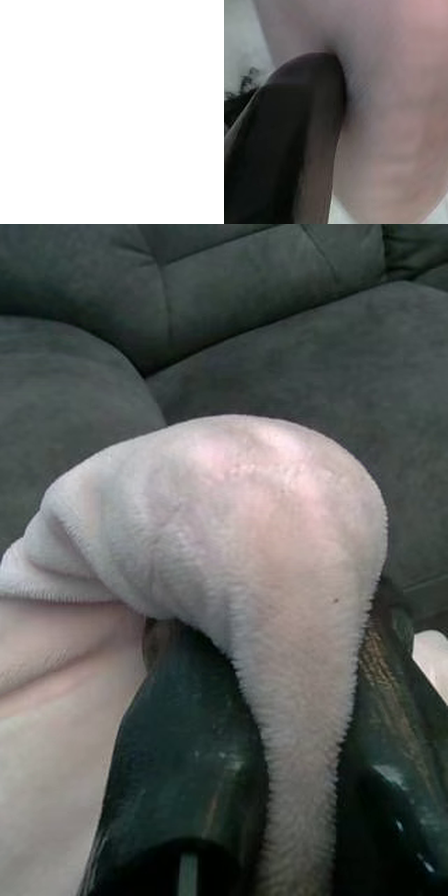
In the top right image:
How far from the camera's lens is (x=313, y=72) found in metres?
0.074

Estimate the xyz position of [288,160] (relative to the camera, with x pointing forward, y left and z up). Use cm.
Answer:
(6.4, 0.6, -0.6)

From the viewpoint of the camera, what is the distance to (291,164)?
6.4 centimetres

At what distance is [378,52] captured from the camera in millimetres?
83

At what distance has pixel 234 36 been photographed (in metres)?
0.638

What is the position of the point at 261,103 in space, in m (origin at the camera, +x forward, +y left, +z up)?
(0.072, 0.011, 0.002)

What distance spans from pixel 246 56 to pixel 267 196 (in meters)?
0.601

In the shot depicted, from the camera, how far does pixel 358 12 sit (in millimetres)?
82

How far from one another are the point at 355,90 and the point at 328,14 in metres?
0.015

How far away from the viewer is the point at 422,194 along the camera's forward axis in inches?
4.53

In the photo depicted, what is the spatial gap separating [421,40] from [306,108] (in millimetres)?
23

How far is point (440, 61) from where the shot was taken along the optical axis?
0.081 meters

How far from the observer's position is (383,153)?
0.098m

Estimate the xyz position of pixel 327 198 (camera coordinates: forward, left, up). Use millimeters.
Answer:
(77, 1, -13)

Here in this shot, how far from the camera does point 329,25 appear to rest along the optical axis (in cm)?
9.0
